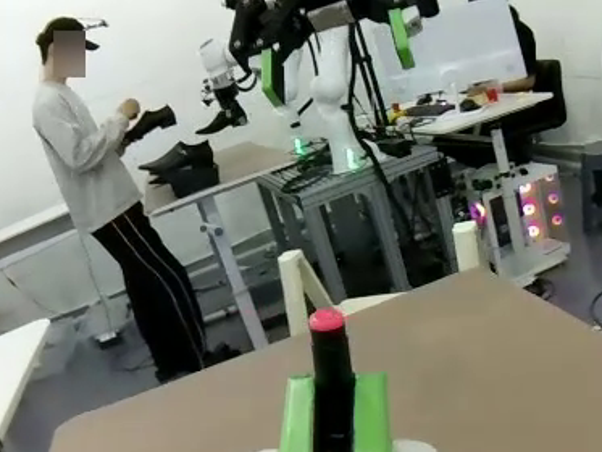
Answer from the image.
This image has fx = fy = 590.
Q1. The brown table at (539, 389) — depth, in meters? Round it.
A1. around 0.48 meters

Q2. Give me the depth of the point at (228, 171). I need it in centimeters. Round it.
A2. around 240 centimeters

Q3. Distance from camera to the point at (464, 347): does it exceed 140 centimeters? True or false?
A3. false

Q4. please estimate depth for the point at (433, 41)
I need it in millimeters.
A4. around 2504 millimeters

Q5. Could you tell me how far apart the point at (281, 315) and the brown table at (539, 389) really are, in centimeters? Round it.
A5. around 255 centimeters

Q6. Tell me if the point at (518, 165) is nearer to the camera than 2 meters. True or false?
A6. false

